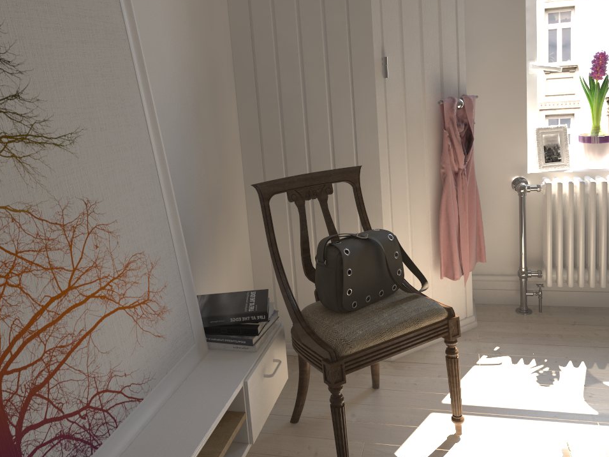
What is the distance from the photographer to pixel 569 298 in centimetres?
292

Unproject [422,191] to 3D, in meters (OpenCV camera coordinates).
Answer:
(0.52, -0.16, 2.48)

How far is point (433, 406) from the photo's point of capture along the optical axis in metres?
2.19

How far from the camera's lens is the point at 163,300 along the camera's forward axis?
61.6 inches

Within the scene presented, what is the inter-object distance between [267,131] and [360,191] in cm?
52

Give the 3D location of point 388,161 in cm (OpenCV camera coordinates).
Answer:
(35, -28, 236)

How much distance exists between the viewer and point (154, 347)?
1504mm

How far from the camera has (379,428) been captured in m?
2.09

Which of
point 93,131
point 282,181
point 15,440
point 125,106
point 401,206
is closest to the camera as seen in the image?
point 15,440

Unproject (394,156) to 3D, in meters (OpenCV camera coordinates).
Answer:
(0.38, -0.30, 2.36)

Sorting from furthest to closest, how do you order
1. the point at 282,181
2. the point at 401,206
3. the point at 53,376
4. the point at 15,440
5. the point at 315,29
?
the point at 401,206 > the point at 315,29 > the point at 282,181 > the point at 53,376 > the point at 15,440

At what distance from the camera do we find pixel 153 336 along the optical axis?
1502 millimetres

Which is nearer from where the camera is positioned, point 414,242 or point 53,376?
point 53,376

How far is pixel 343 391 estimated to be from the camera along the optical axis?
7.66 ft

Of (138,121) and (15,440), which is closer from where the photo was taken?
(15,440)

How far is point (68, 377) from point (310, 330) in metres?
0.81

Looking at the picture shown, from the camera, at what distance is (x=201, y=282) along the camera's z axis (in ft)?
6.87

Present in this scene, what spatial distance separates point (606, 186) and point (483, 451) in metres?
1.39

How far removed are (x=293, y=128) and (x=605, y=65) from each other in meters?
1.58

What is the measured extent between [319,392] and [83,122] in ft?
4.91

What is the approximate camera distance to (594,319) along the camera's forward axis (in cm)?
277

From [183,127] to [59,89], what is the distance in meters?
0.72

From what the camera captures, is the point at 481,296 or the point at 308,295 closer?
the point at 308,295
